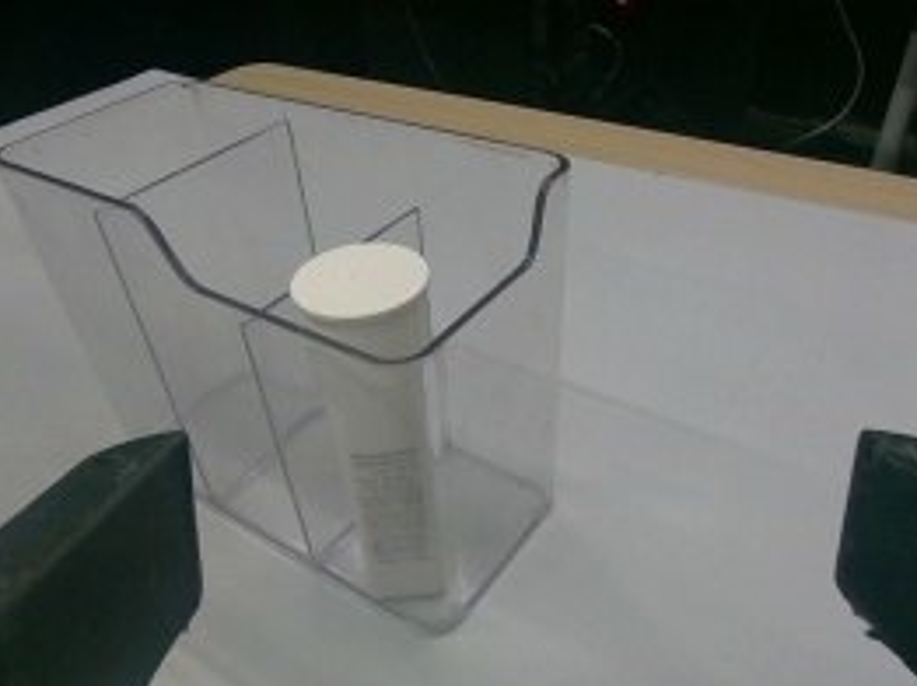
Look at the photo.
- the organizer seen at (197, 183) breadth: 13.0 cm
